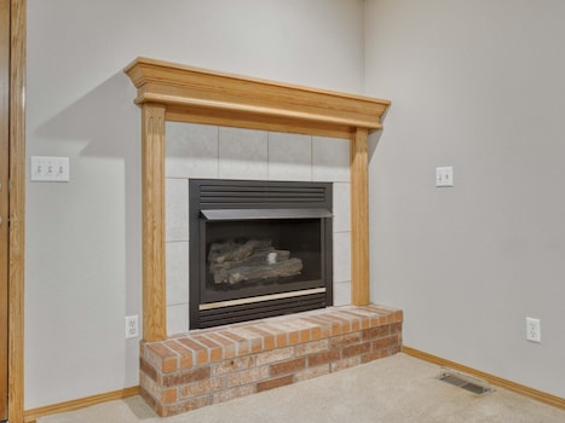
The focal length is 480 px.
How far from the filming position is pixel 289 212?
299 cm

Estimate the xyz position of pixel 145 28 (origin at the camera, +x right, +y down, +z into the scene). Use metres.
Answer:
(-0.73, -0.99, 2.53)

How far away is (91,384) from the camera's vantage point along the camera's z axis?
7.78ft

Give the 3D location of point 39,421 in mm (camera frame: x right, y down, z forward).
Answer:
(-1110, 957, 2198)

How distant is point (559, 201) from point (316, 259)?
1.44 meters

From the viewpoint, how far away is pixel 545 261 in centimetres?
240

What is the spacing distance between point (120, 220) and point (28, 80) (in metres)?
0.79

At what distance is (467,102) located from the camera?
9.02 ft

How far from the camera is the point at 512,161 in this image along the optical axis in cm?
253

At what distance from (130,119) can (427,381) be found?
7.02 ft

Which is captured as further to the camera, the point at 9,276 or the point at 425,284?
the point at 425,284

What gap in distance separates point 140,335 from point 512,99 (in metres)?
2.32

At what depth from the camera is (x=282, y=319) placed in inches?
113

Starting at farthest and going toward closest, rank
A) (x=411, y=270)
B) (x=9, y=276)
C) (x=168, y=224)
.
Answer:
(x=411, y=270) → (x=168, y=224) → (x=9, y=276)

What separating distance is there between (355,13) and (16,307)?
282cm

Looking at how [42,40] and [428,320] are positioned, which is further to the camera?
[428,320]

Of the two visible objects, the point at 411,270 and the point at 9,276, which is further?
the point at 411,270

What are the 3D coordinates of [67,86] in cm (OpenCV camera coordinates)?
(-105, -61, 230)

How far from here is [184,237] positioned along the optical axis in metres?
2.62

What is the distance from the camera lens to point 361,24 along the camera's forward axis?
3432mm

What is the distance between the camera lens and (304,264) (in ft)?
10.3

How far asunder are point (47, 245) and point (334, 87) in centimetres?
207

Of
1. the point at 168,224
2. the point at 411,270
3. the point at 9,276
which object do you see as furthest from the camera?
the point at 411,270
